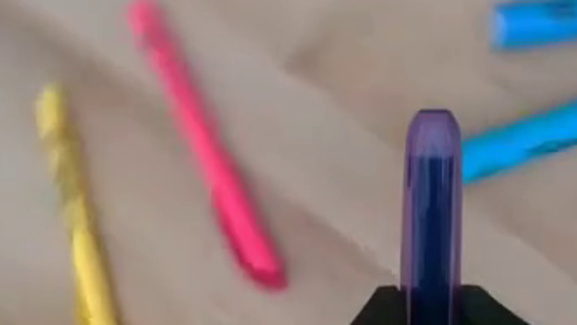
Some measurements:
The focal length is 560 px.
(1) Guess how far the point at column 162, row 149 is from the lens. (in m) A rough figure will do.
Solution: 0.27 metres
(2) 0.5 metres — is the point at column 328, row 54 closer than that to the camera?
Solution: yep
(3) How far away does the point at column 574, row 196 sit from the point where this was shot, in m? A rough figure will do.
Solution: 0.23 metres
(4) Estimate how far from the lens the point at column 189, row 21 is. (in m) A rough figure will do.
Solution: 0.26 metres
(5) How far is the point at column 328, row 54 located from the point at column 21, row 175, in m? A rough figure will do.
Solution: 0.15 metres
